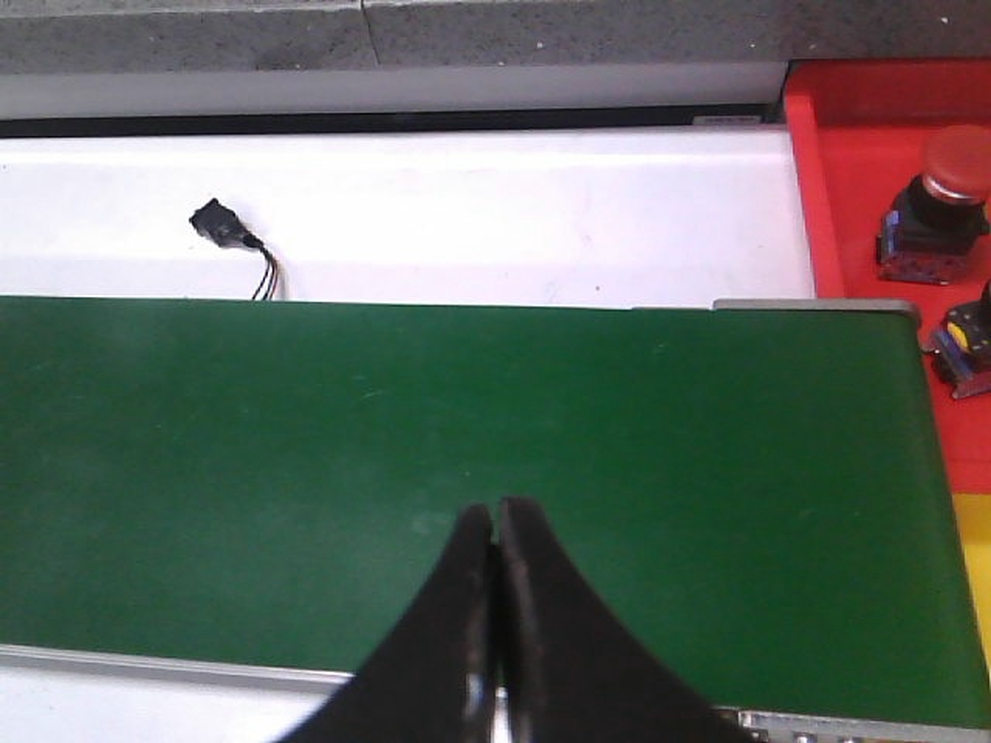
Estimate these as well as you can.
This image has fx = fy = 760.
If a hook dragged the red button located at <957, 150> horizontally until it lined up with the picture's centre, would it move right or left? Left
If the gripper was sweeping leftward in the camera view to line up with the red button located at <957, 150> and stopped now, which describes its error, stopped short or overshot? Overshot
